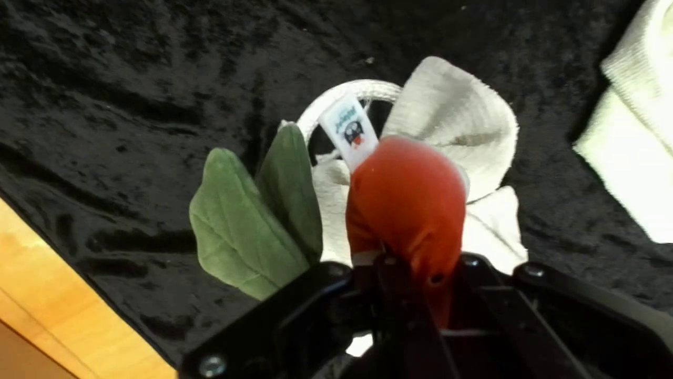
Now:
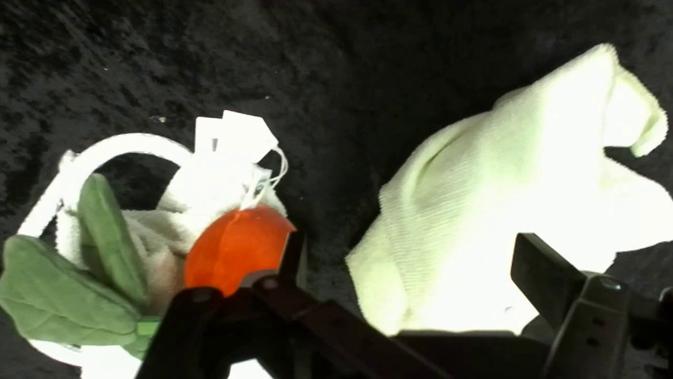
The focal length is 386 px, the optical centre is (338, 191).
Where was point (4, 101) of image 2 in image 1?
[219, 90]
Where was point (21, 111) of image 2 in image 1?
[235, 97]
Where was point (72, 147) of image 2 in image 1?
[285, 116]
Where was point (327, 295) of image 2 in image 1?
[550, 199]
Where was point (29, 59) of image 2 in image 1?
[235, 43]
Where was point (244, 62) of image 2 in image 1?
out of view
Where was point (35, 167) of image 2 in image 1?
[256, 144]
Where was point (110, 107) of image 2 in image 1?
[311, 67]
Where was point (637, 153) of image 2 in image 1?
out of view
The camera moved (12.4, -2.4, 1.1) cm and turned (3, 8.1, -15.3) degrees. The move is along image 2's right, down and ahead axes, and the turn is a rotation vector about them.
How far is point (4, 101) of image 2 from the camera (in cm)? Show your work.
Match in image 1: (219, 90)
Lens distortion: small
Corrected for the turn = (219, 90) rotated by (-3, -8.1, 15.3) degrees = (189, 71)
Disparity in x = 189 - 4 = 185 px
Pixels from centre = 189 - 338 = -149 px
Depth = (focal length * move right - pixels from centre * move ahead) / disparity = (386 * 12.4 - (-149) * 1.1) / 185 = (4786.4 - (-163.9)) / 185 = 4950.3 / 185 = 26.8 cm
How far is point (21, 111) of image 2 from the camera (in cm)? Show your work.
Match in image 1: (235, 97)
Lens distortion: small
Corrected for the turn = (235, 97) rotated by (-3, -8.1, 15.3) degrees = (204, 82)
Disparity in x = 204 - 21 = 183 px
Pixels from centre = 204 - 338 = -134 px
Depth = (focal length * move right - pixels from centre * move ahead) / disparity = (386 * 12.4 - (-134) * 1.1) / 183 = (4786.4 - (-147.4)) / 183 = 4933.8 / 183 = 27.0 cm
